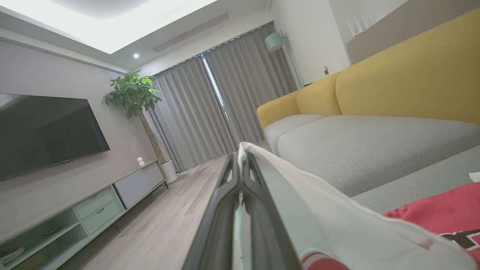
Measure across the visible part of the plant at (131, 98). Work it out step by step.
Actual size ≈ 60.5 cm
Edge pixels: (123, 76), (137, 114)
Apparent size = √((137 − 123)² + (114 − 76)²) = 40 px
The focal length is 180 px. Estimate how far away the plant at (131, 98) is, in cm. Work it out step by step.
Distance = focal length × actual size ÷ apparent size = 180 × 60.5 ÷ 40 = 272.2 cm
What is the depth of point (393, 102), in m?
0.906
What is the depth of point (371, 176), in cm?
52.3
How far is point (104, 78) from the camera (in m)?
2.824
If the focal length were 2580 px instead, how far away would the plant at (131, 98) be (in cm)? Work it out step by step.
Distance = focal length × actual size ÷ apparent size = 2580 × 60.5 ÷ 40 = 3902.2 cm
